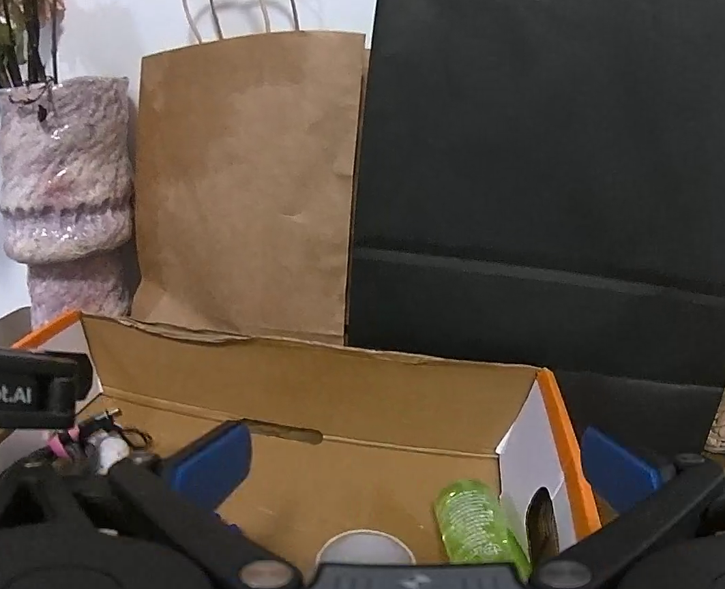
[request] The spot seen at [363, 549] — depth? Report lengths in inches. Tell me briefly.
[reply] Its depth is about 8.2 inches.
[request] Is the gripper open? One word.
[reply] Yes
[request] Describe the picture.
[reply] A black gripper with blue finger pads is in front of an open box holding a green container and a few other items, with a brown bag, a large black bag-like object and a mottled vase behind it.
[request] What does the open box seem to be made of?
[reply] It seems to be made of cardboard.
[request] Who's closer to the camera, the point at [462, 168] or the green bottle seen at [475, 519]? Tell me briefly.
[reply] The green bottle seen at [475, 519] is closest.
